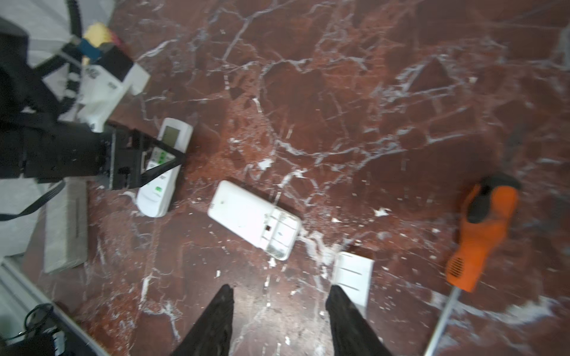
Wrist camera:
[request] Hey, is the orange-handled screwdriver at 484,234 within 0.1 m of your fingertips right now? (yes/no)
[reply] No
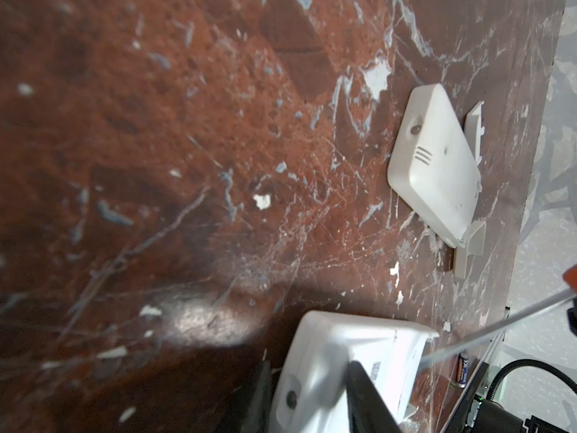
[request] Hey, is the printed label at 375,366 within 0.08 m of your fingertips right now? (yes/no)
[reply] Yes
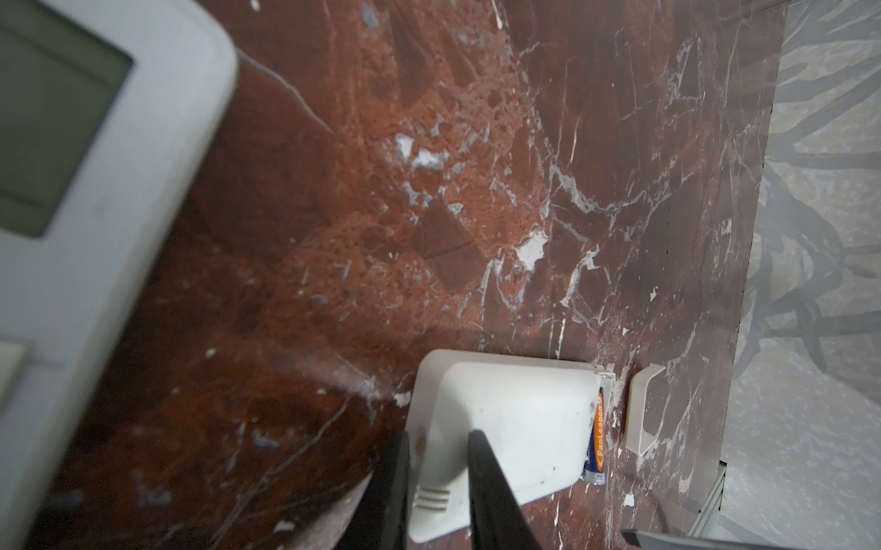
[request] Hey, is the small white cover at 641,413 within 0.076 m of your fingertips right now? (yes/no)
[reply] No
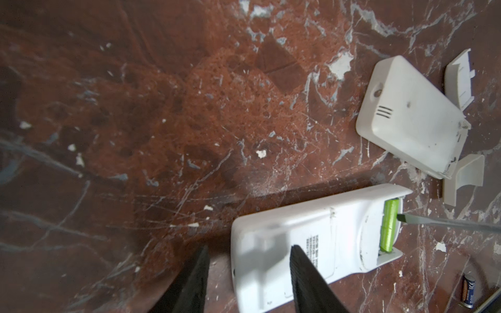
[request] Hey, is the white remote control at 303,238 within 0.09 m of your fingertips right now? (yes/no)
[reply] Yes
